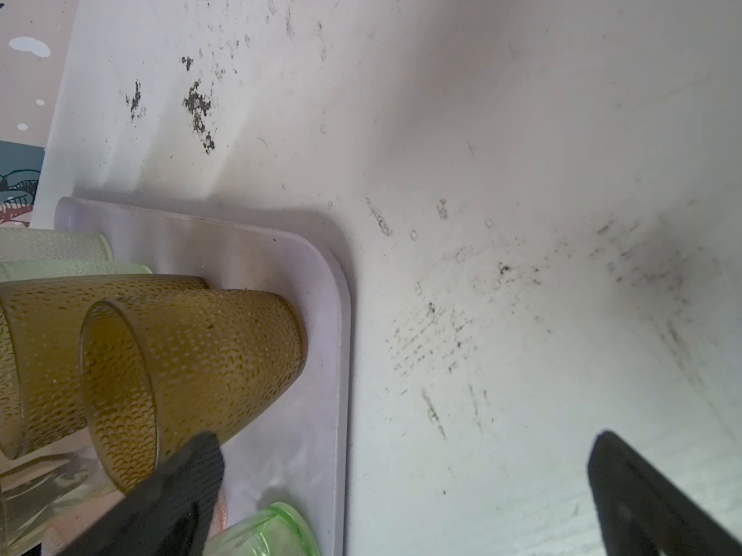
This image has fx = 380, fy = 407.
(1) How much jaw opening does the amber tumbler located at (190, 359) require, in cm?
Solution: approximately 6.4 cm
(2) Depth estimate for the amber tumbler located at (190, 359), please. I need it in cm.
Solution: approximately 14.4 cm
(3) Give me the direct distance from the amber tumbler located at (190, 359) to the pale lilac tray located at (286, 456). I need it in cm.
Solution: approximately 10.9 cm
